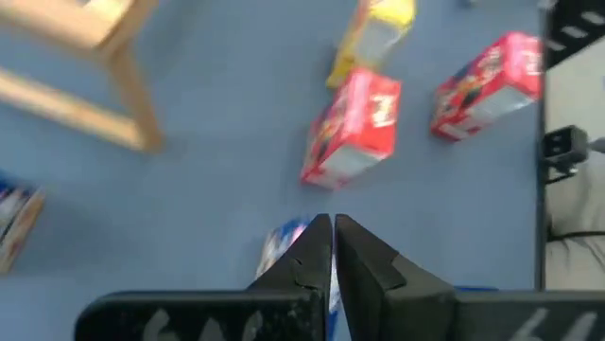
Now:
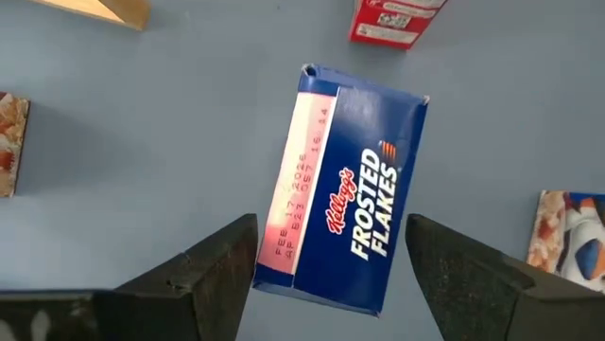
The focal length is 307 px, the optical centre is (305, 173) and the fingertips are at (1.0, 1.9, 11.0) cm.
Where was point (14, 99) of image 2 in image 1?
[38, 197]
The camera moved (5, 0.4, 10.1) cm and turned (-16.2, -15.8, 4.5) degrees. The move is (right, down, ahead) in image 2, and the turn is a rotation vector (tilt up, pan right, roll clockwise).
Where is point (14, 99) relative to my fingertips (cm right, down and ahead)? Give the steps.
Same point in image 1: (38, 197)
Lens distortion: small
Corrected for the turn = (38, 197) rotated by (16.2, 15.8, -4.5) degrees = (158, 127)
Shift in x = 158 - 14 = 144 px
Pixels from centre = 158 - 305 = -147 px
Depth = (focal length * move right - pixels from centre * move ahead) / shift = (307 * 5 - (-147) * 10.1) / 144 = (1535 - (-1484.7)) / 144 = 3019.7 / 144 = 21.0 cm
Right of the camera ~ -20.1 cm
Down from the camera ~ -5.1 cm
From the fingertips = (right, down, depth) - fingertips = (-20.1, -5.1, 21.0) - (1.0, 1.9, 11.0) = (-21.1, -7.0, 10.0) cm
Between the fingers? no
